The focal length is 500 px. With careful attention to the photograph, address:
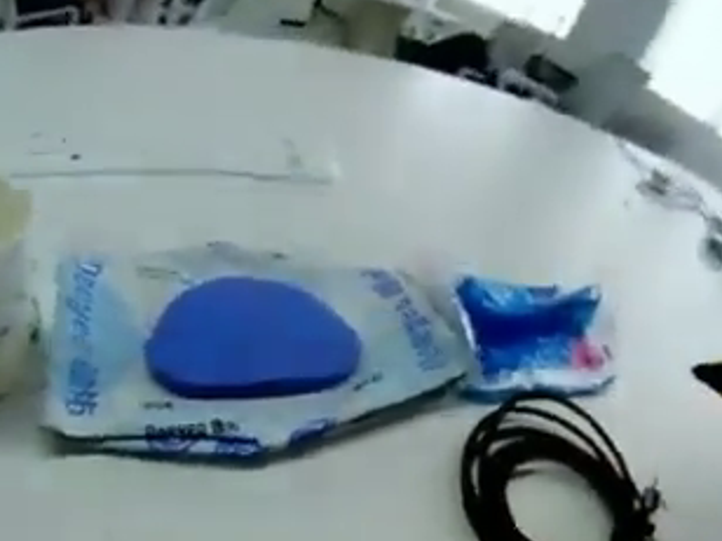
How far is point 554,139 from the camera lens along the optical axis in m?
0.885

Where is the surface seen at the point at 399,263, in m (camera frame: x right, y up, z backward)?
(0.028, 0.005, -0.364)

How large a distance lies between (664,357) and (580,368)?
0.447 feet

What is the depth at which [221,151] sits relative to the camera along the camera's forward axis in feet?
1.422

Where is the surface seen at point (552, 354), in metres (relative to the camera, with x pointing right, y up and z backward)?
(0.128, -0.054, -0.312)

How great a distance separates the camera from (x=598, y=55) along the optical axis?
2.563m

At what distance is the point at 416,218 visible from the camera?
0.427 m

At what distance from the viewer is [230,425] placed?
0.674 ft

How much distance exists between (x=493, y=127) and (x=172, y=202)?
59.1 cm

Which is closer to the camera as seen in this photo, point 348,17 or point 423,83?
point 423,83

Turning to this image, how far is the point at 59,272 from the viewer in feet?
0.714

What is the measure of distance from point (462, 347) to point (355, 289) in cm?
7.5

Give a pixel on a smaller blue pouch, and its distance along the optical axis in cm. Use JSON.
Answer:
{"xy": [535, 333], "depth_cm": 31.7}

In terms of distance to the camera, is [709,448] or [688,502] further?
[709,448]

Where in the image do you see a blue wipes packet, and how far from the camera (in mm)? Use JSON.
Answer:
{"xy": [244, 347], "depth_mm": 237}

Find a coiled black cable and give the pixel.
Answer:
(556, 492)

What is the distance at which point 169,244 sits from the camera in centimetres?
30.8

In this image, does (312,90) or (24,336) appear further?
(312,90)

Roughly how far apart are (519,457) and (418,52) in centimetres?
255.7

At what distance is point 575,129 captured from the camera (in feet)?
3.520
